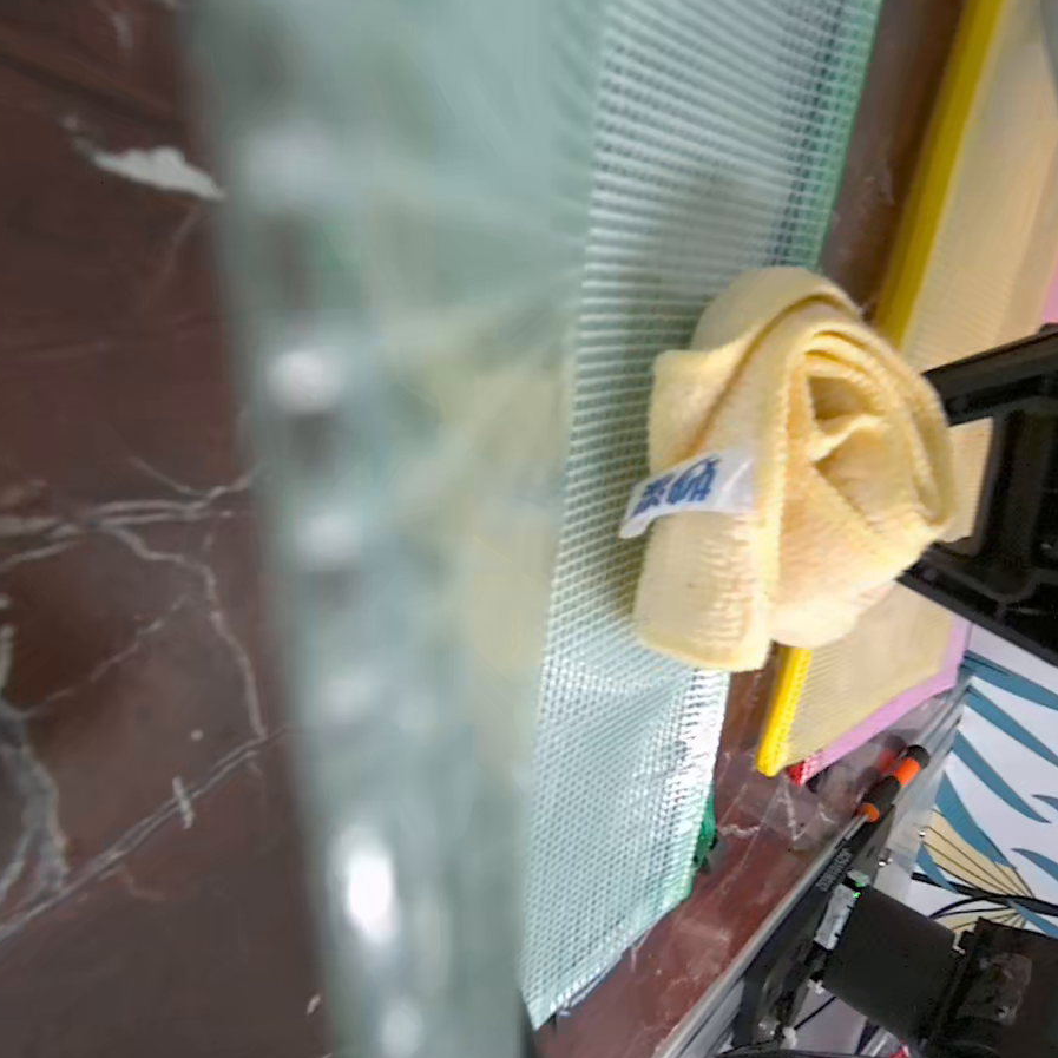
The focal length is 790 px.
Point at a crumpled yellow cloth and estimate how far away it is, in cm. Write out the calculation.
Position in the image: (788, 481)
Edges: (654, 378), (879, 603)
Size in the image = √((879 − 654)² + (603 − 378)²) = 318 px
Physical size ≈ 6.5 cm
Distance = focal length × physical size / size in the image = 790 × 6.5 / 318 = 16.1 cm
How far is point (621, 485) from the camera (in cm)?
17.7
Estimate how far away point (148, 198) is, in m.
0.089
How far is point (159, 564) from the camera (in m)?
0.102
